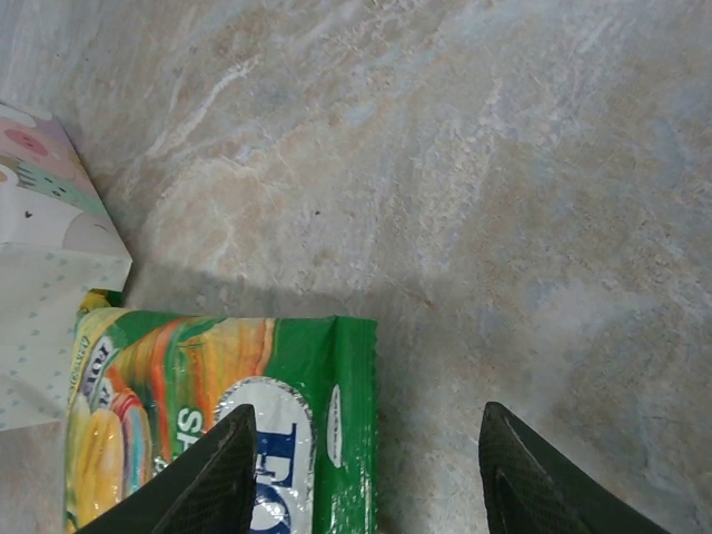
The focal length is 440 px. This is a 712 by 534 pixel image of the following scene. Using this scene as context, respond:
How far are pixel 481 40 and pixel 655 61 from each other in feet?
0.154

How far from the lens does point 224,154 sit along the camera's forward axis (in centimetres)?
19.5

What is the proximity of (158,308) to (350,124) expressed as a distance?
0.132 m

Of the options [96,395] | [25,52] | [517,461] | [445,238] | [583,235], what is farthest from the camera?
[25,52]

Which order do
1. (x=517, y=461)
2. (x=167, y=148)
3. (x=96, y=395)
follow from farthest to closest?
(x=167, y=148) → (x=96, y=395) → (x=517, y=461)

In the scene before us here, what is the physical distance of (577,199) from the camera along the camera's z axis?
0.106m

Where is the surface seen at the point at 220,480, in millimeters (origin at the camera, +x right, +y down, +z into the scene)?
(-24, 37, 74)

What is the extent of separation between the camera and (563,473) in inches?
2.48

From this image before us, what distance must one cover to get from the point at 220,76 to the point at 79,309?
13.2 cm

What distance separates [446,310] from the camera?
122 millimetres

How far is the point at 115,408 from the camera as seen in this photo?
0.157m

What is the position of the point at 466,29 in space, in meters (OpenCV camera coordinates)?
(0.032, -0.072, 0.130)

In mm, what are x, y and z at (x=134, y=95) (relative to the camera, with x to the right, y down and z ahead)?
(-136, -104, 259)

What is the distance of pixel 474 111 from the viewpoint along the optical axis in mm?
125

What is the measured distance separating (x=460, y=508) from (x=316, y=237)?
0.095 m

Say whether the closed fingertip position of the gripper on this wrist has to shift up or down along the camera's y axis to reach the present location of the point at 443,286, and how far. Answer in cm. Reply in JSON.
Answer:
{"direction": "up", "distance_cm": 2.9}

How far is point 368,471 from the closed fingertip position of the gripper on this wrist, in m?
0.026

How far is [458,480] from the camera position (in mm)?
114

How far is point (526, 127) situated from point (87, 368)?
181 mm

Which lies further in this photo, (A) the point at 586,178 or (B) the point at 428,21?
(B) the point at 428,21

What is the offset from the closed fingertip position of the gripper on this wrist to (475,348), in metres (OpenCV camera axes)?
(0.029, -0.013, 0.021)

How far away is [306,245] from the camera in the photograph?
158 mm

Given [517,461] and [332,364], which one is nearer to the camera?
[517,461]

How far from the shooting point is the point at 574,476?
0.204 ft

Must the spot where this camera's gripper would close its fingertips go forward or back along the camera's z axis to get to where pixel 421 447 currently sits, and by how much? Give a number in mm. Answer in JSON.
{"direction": "forward", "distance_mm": 27}

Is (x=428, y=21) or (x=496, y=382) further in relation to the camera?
(x=428, y=21)

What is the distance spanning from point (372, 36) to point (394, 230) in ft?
0.236
